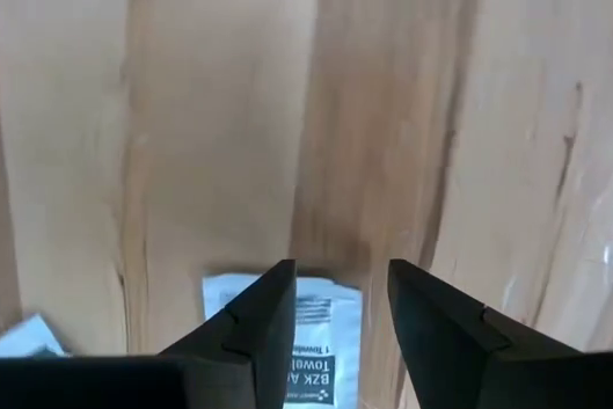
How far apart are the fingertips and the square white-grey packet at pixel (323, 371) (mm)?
42 mm away.
